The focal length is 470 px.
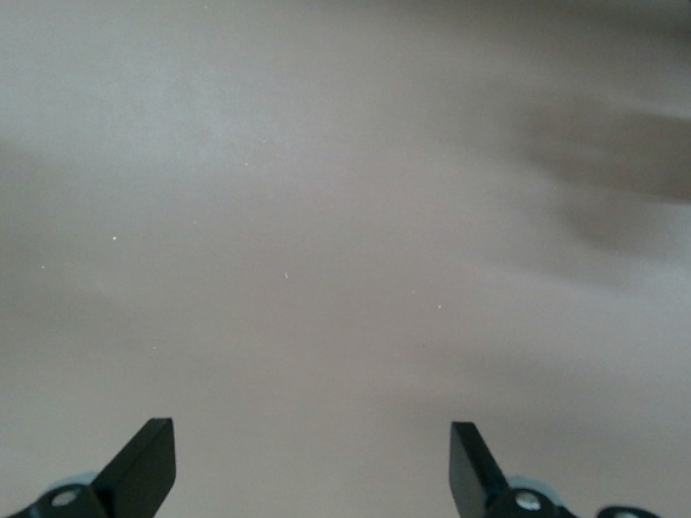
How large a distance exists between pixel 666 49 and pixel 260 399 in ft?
2.082

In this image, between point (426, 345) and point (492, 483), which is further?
point (426, 345)

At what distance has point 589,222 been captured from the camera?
0.552 meters

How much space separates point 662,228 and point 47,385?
2.595ft

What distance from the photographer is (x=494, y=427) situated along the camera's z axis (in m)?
0.583

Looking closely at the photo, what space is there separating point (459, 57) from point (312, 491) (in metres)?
0.567

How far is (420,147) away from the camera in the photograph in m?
0.555

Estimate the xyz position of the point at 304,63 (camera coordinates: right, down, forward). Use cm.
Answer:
(-4.9, -23.0, 55.3)

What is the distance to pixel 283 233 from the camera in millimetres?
574

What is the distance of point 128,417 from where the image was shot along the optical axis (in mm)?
608

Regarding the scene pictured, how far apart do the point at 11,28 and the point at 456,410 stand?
71.7 cm

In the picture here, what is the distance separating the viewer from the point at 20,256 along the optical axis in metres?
0.595

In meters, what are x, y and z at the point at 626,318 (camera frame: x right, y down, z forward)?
(0.338, 0.072, 0.560)

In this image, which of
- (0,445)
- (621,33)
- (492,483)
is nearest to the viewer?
(492,483)

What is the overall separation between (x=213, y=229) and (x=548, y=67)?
439 millimetres

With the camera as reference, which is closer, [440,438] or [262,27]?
[262,27]

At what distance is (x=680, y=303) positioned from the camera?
55.4cm

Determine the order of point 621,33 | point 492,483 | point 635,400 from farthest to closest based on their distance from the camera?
point 635,400
point 621,33
point 492,483

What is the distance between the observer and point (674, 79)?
531 millimetres

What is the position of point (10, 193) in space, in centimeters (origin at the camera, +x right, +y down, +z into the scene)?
(-42.1, -8.2, 58.8)

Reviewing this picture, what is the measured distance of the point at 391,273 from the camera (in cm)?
57.2

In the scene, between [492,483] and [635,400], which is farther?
[635,400]

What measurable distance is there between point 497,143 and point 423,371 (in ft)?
0.948
